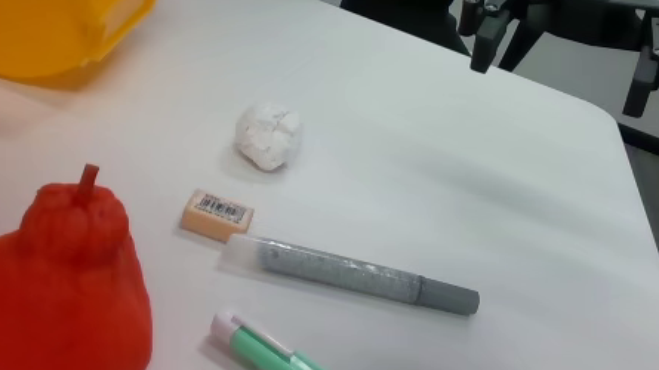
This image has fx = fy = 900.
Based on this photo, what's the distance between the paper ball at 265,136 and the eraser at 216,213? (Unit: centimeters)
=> 7.9 centimeters
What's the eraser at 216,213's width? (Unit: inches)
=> 0.9 inches
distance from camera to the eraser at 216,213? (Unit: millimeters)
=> 444 millimeters
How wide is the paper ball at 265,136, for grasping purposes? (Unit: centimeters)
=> 3.9 centimeters
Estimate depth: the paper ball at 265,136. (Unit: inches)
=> 20.2 inches
